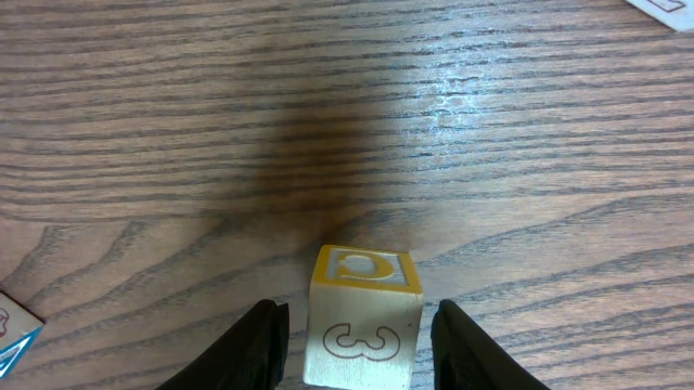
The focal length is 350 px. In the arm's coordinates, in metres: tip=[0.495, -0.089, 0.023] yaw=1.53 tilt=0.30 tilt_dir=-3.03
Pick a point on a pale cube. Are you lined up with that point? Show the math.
Pale cube: pixel (364, 274)
Spot straight below the gripper: (345, 320)
Offset right in the picture ≈ 0.006 m
Offset up in the picture ≈ 0.011 m
Picture right, in the arm's axes = (cos(yaw), sin(yaw)) = (cos(1.53), sin(1.53)) = (0.041, 0.999)
Picture up, in the arm's axes = (-sin(yaw), cos(yaw)) = (-0.999, 0.041)
Move = offset right × picture right + offset up × picture up = 0.006 × (0.041, 0.999) + 0.011 × (-0.999, 0.041) = (-0.011, 0.006) m
Goal = tip + move = (0.495, -0.089) + (-0.011, 0.006) = (0.484, -0.083) m
Length of the move = √((-0.011)² + 0.006²) = 0.013 m
Lined up (within 0.02 m)? 0.013 < 0.02, so yes
